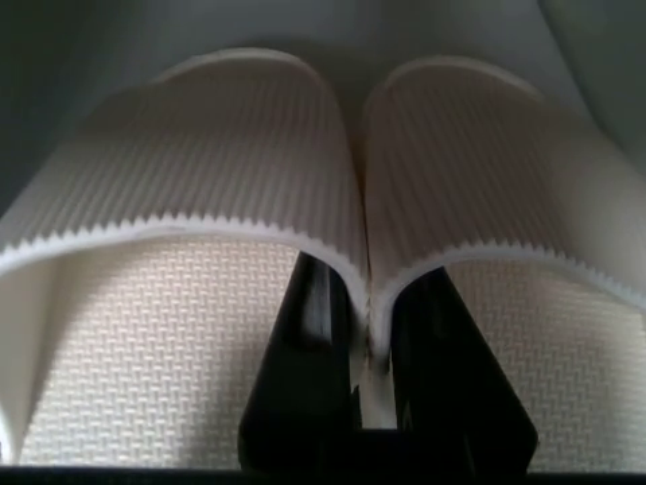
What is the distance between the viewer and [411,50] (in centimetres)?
19.0

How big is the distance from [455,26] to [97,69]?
0.16 metres

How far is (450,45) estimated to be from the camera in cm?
19.2

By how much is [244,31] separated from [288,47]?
20 mm

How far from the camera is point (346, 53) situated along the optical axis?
18.8 cm

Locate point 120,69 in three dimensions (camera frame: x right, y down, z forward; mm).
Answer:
(-88, -75, 190)

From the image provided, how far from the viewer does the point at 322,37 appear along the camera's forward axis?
0.19 meters

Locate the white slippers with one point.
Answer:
[240, 148]

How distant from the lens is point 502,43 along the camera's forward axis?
0.20m

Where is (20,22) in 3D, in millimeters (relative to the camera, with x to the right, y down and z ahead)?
(-121, -88, 175)

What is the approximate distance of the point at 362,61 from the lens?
18.7cm

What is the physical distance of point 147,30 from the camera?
7.21 inches

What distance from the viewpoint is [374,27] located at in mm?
191
